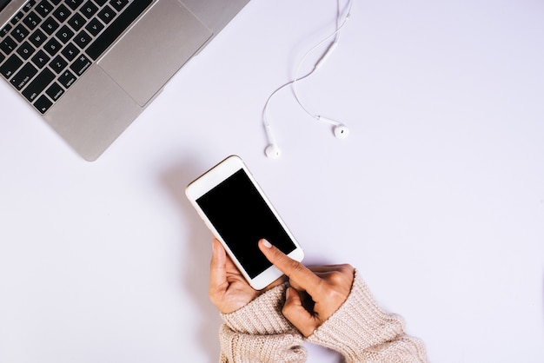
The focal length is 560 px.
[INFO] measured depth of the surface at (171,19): 24.0 inches
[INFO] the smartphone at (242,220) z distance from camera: 23.3 inches
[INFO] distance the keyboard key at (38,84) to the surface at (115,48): 3.6 inches
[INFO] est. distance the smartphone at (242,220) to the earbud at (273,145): 3.6 inches
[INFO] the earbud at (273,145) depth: 24.6 inches
